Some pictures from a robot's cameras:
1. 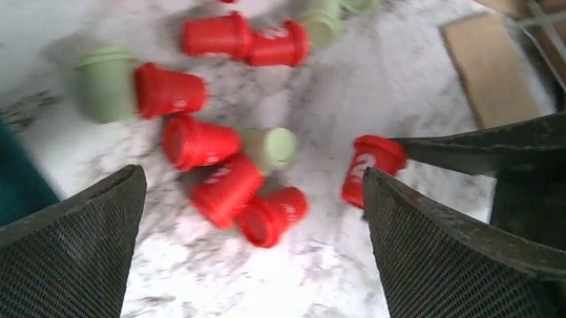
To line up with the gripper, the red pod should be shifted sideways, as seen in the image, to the right.
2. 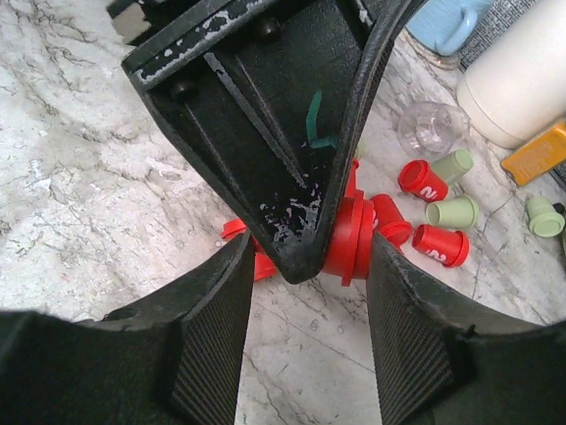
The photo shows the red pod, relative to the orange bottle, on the left.
